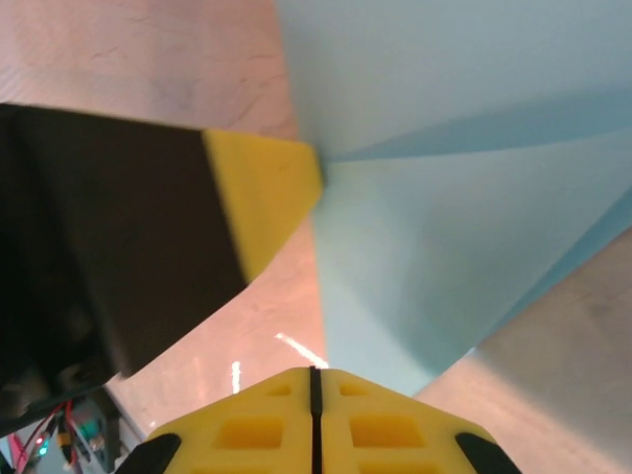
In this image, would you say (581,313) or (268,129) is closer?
(581,313)

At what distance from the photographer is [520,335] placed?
92mm

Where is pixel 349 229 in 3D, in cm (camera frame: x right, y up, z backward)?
(1.0, 0.2, -11.8)

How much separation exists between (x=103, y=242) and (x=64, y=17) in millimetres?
207

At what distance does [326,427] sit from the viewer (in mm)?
64

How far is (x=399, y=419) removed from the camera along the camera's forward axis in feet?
0.225

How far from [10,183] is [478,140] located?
0.094 meters

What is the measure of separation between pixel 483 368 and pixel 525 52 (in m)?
0.071

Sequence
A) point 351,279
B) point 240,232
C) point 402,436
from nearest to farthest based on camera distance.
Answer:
point 402,436 < point 240,232 < point 351,279

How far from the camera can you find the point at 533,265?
8.7 cm

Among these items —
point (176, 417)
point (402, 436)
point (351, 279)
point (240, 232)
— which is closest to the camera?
point (402, 436)

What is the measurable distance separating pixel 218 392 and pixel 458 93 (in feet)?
0.536

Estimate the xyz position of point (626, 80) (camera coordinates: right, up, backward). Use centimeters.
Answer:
(5.4, 2.7, -7.1)

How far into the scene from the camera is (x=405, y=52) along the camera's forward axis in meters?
0.096

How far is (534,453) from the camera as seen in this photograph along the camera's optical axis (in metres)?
0.096

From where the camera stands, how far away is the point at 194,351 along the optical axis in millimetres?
197

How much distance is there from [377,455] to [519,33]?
0.263ft

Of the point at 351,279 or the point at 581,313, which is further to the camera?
the point at 351,279

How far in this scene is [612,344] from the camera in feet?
0.265

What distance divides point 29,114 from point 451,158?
8.5cm

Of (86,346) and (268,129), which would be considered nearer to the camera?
(86,346)

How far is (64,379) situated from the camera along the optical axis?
0.089 meters

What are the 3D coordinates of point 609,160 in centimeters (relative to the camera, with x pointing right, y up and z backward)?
(5.3, 1.4, -7.5)
